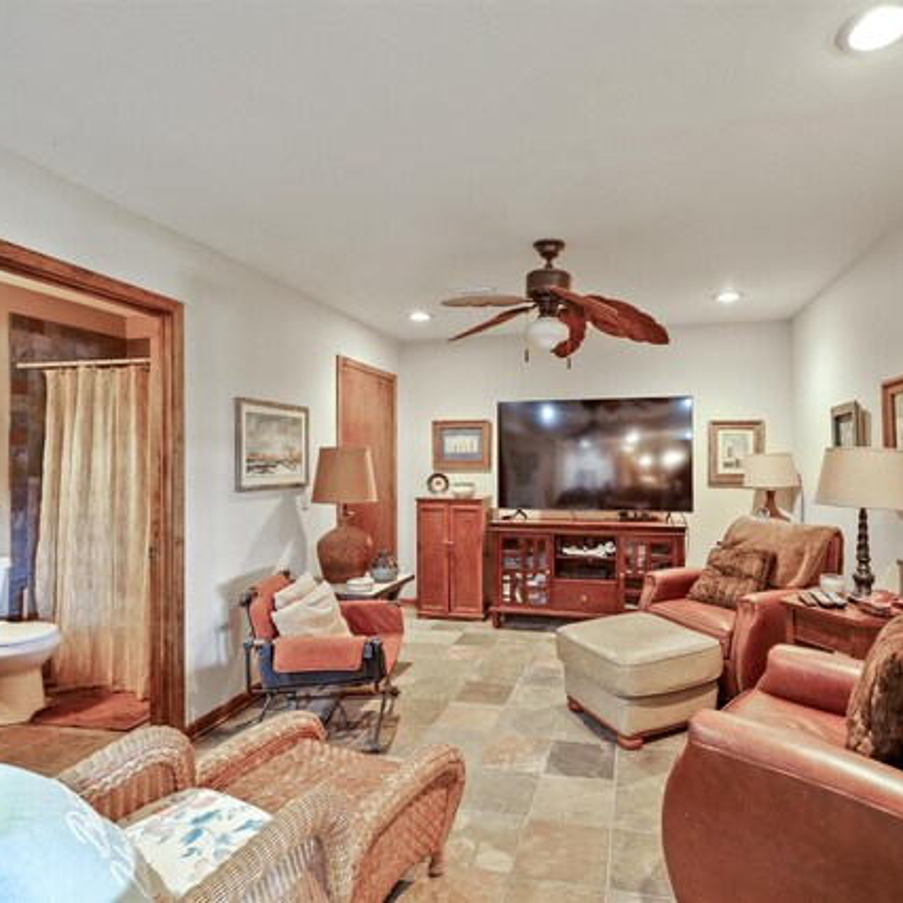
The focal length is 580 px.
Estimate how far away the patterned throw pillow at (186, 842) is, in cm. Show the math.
Edge pixels: (166, 890), (268, 812)
Real size ~ 29.7 cm
Size in the image = sqrt((268 - 166)**2 + (890 - 812)**2) = 128 px
Depth = focal length * real size / size in the image = 580 * 29.7 / 128 = 134.6 cm
